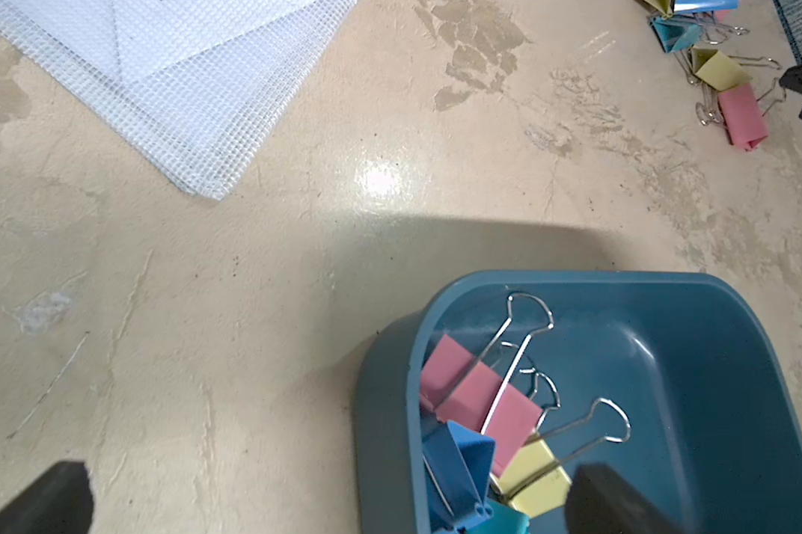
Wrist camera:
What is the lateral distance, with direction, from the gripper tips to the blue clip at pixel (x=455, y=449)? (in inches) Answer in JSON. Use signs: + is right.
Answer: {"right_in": 1.9}
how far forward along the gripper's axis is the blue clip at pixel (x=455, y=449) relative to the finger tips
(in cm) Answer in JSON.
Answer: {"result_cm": 7.9}
